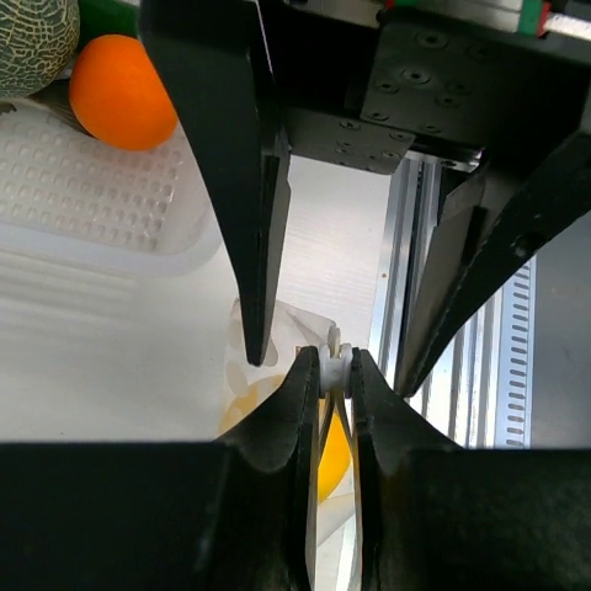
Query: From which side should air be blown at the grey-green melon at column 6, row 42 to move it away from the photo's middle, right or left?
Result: Right
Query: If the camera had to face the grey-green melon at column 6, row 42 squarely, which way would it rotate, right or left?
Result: Left
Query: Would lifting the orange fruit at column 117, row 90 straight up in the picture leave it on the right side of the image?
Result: No
